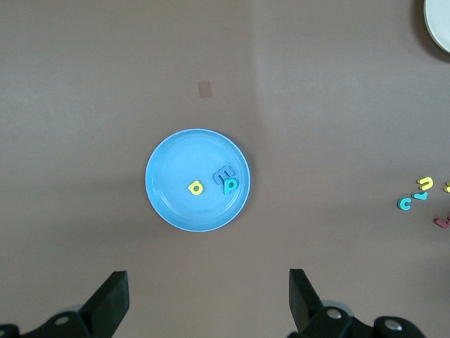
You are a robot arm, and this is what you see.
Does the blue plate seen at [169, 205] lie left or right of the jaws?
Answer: Left.
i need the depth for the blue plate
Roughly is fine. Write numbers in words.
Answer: Fifty-four centimetres.
